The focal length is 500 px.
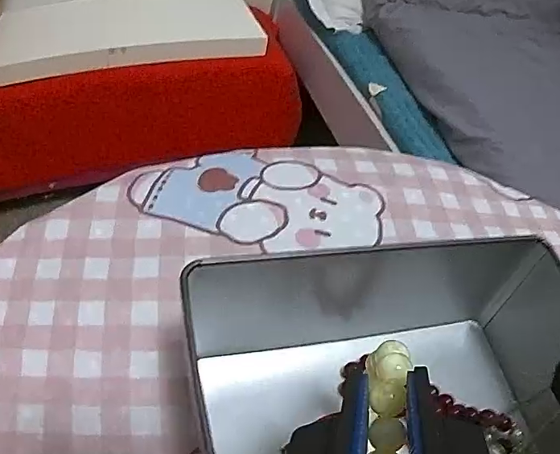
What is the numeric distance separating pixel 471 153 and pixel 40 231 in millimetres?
683

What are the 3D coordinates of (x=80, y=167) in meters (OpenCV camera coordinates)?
(-0.451, -0.134, 1.046)

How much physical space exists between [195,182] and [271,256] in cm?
12.0

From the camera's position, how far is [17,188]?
40.05 inches

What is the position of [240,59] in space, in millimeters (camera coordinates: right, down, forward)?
(-94, -358, 1032)

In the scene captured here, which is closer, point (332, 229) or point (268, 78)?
point (332, 229)

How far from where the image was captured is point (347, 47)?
0.995 meters

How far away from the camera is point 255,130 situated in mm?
1158

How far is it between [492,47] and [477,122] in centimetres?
29.2

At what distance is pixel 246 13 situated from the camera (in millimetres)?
1109

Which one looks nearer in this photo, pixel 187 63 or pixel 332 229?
pixel 332 229

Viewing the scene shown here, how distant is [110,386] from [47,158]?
946mm

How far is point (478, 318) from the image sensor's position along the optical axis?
22.2 centimetres

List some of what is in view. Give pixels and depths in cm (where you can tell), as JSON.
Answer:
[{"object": "bedding", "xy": [544, 101], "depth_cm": 83.3}, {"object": "pink checked tabletop", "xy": [45, 325], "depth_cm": 19.5}, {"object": "open metal tin", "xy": [254, 292], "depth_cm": 16.5}, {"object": "pale bead bracelet", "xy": [387, 430]}]

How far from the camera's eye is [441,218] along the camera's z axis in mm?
271

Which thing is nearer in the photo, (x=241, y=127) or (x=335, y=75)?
(x=335, y=75)

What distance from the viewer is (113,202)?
0.246 meters

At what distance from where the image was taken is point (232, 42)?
1.017 meters
